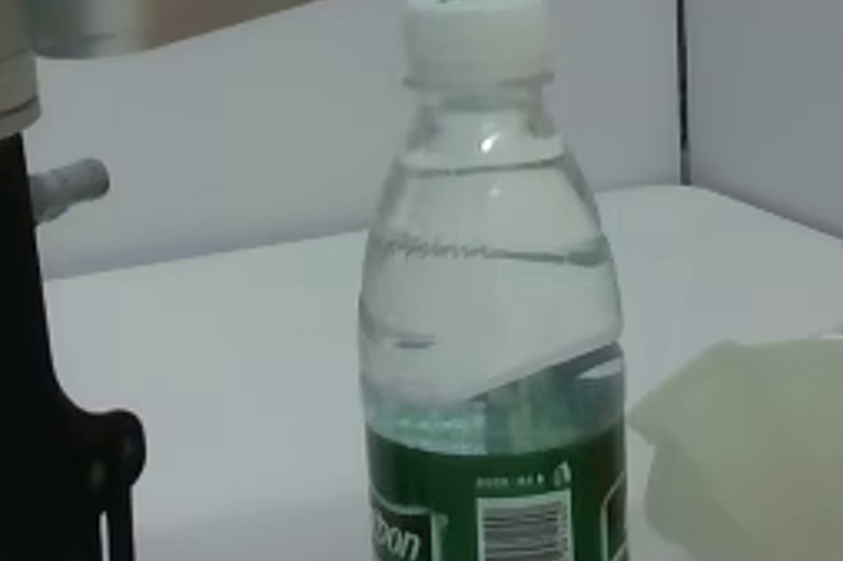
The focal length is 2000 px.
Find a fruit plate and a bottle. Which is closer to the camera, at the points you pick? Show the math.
Fruit plate: at (781, 443), depth ≈ 55.0 cm
Bottle: at (486, 300), depth ≈ 43.0 cm
Depths: 43.0 < 55.0
Closer to the camera: bottle
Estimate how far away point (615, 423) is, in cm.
44.8
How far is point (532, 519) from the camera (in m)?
0.43
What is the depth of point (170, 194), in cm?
92.0
